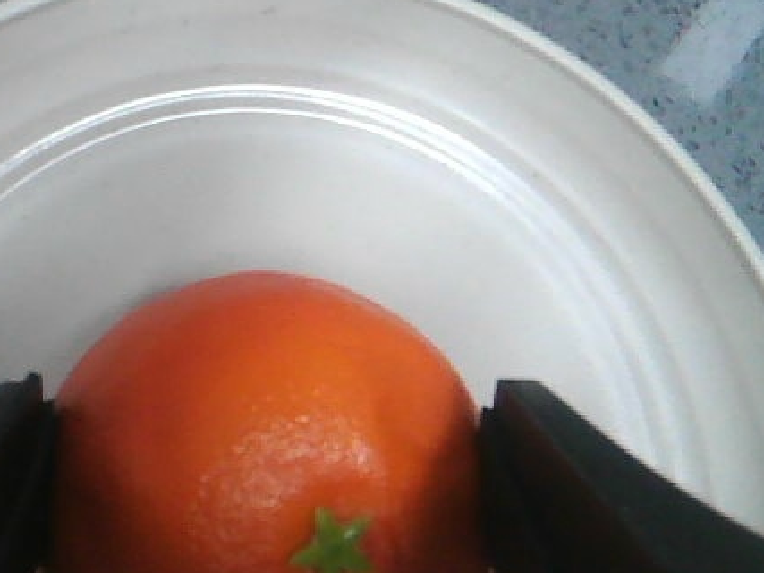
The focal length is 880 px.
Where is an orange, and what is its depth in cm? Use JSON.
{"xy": [269, 538], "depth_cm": 9.9}
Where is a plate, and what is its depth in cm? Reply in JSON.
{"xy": [136, 129], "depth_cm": 17.8}
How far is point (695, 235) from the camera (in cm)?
17.4
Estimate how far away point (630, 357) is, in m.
0.18
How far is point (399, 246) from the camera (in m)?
0.19
